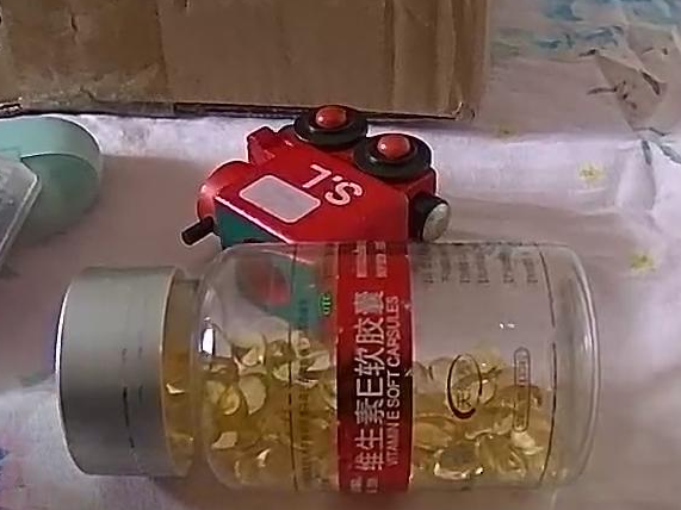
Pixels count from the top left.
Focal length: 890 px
Input: If this shot were displayed unmirrored, unlike a selfie preview, is the bottle at (366, 367) on the right or left of the silver lid?
[1] right [2] left
Output: [1]
Input: If you extend the line from the bottle at (366, 367) through the silver lid beyond the silver lid, does it keep heading left or right horizontally?
[1] left [2] right
Output: [1]
